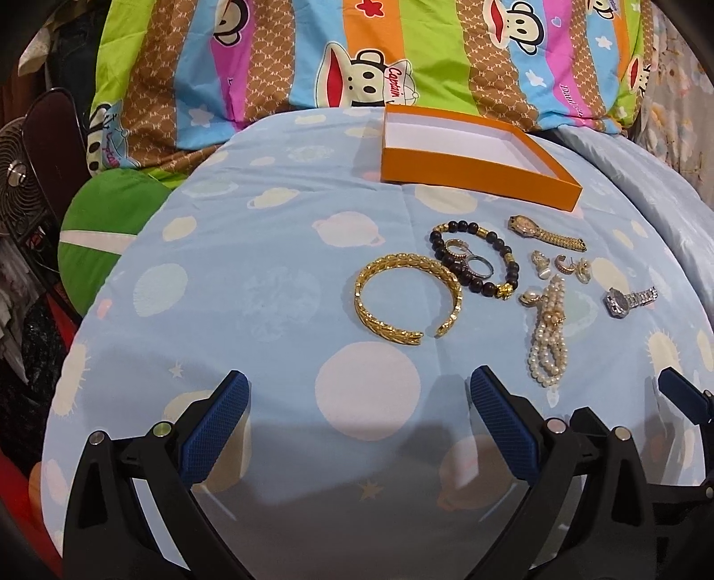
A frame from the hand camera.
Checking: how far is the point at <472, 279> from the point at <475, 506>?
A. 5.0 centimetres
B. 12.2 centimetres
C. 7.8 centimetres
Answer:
B
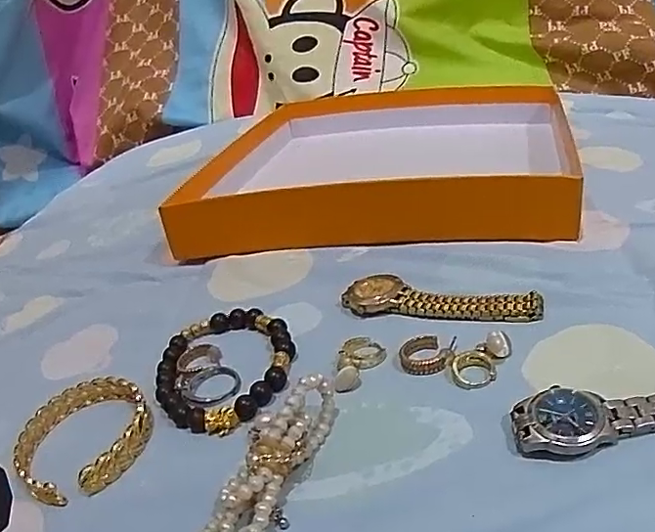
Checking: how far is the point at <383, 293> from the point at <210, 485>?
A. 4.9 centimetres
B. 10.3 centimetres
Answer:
B
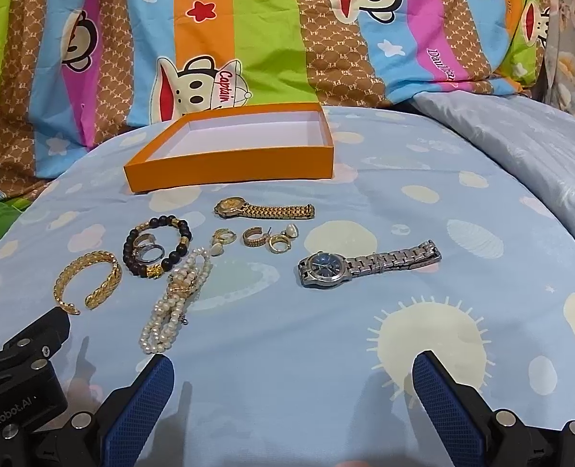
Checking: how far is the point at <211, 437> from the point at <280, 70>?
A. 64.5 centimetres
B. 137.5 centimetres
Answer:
A
